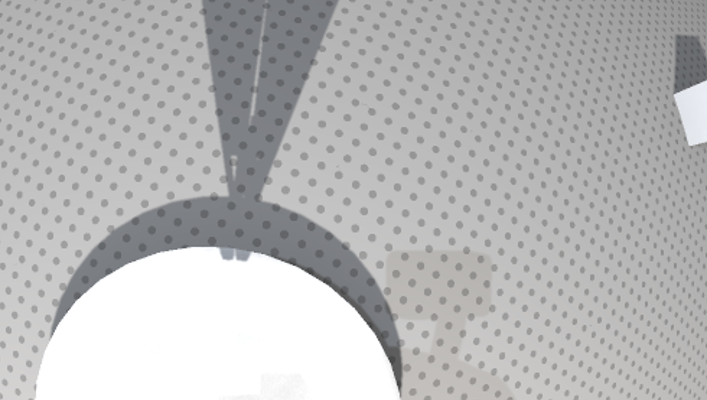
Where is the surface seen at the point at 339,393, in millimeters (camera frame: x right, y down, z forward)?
(-5, 100, 214)

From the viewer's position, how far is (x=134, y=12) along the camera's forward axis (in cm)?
23.1

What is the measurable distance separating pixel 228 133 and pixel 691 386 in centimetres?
41.7

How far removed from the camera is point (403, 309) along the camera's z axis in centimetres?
23.7

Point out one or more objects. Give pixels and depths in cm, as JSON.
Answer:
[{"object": "plate", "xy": [234, 358], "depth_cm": 21.1}]

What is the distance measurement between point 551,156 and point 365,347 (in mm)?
173

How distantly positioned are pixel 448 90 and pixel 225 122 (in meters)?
0.13

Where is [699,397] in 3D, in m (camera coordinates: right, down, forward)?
(0.322, 0.157, 0.284)

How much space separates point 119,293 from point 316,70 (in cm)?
16.4

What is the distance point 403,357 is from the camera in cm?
23.3

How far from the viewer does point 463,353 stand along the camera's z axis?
0.24 meters

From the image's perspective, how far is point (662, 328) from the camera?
27.9 centimetres

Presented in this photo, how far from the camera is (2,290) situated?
0.19 meters

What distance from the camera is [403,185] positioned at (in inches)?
9.73

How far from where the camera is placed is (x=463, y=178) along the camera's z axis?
25.6cm
